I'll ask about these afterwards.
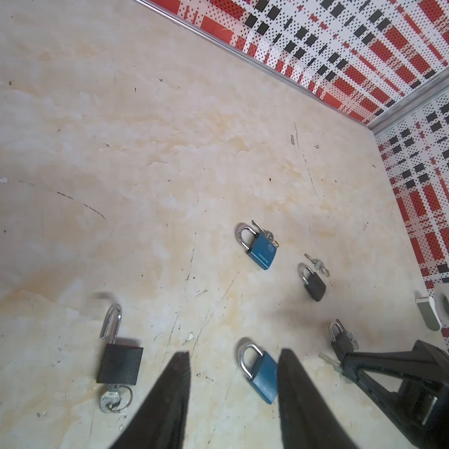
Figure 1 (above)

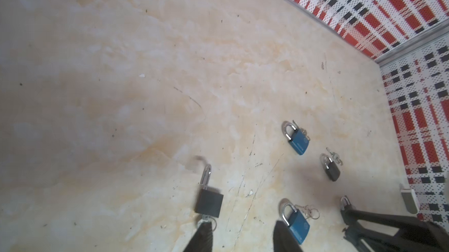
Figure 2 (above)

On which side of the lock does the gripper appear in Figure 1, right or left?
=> Left.
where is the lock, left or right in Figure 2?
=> Right.
